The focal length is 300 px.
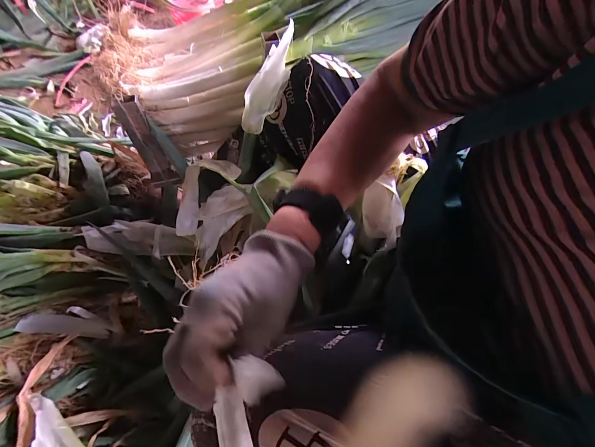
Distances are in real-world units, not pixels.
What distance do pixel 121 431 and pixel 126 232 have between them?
1.215 feet

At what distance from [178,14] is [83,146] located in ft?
1.90

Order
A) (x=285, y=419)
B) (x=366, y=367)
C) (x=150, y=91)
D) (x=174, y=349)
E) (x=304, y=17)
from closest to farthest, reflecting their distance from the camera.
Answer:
(x=174, y=349) < (x=285, y=419) < (x=366, y=367) < (x=150, y=91) < (x=304, y=17)

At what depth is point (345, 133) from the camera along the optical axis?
30.6cm

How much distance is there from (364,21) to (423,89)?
30.7 cm

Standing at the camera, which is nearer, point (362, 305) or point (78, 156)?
point (362, 305)

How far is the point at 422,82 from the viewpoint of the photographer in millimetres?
272

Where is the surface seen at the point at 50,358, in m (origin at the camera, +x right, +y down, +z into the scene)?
(-0.443, 0.242, 0.528)

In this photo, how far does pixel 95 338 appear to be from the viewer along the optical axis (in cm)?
56.6

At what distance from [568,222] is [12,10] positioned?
1586 millimetres

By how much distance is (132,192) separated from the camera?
27.55 inches

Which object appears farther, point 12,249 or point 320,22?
point 12,249

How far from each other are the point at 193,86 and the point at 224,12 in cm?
20.9

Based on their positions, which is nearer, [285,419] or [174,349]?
[174,349]

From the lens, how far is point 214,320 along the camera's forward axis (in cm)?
20.8

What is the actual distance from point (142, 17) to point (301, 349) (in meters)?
1.37

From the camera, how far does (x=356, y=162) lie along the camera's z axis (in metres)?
0.31

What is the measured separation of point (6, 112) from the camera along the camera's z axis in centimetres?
78.6

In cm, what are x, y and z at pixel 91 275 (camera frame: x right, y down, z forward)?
(-42.6, 10.7, 61.3)

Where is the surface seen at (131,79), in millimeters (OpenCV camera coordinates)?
(-273, -236, 496)

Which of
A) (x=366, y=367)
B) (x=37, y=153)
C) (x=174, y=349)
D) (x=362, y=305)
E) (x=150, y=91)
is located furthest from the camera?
(x=37, y=153)

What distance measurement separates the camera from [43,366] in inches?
20.52

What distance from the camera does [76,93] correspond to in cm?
99.9
